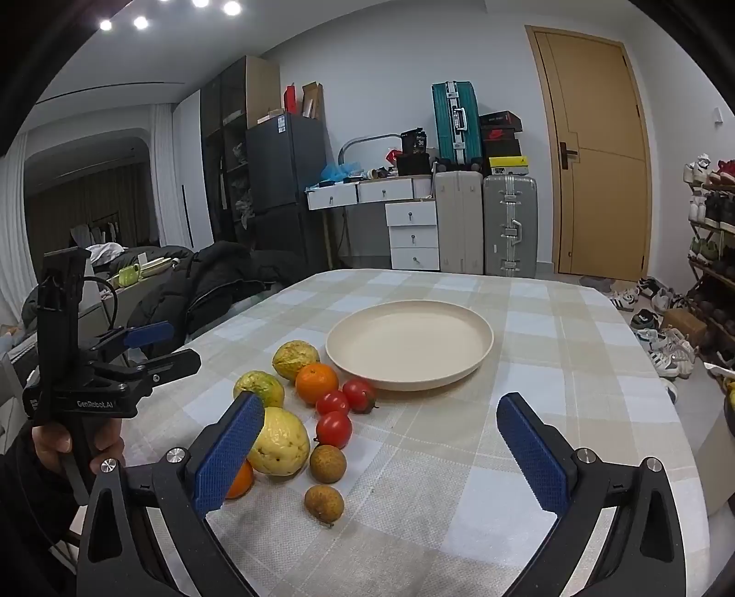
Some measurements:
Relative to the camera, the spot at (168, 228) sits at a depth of 2953 mm.
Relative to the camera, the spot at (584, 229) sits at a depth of 2393 mm.
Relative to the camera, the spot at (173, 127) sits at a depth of 2526 mm.
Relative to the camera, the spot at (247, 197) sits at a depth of 2880 mm.
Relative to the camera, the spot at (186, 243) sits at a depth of 3250 mm.
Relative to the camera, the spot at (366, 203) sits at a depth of 2264 mm.
